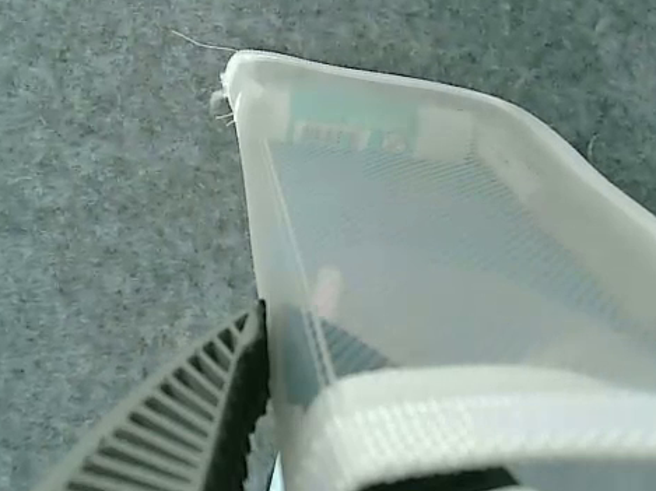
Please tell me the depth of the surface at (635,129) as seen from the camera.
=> 12.0 in
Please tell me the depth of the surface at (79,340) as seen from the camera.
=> 10.2 in
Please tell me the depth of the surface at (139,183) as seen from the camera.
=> 10.5 in
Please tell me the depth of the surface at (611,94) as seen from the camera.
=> 11.9 in
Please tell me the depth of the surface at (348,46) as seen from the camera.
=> 11.1 in
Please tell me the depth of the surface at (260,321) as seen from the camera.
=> 5.5 in
